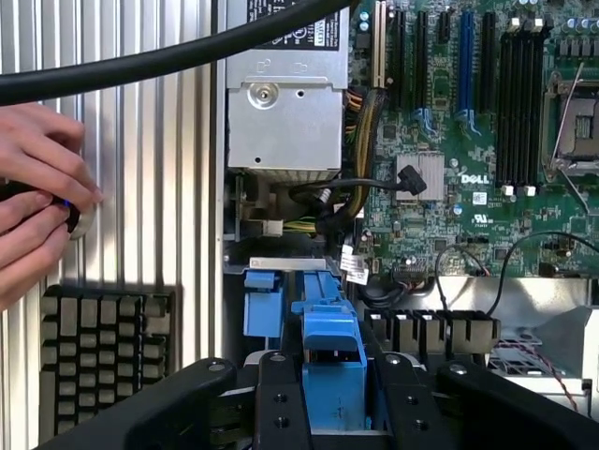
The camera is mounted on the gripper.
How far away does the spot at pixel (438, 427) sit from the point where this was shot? 77 millimetres.
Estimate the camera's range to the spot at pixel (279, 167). 203 millimetres.
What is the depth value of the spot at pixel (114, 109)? 369 millimetres.
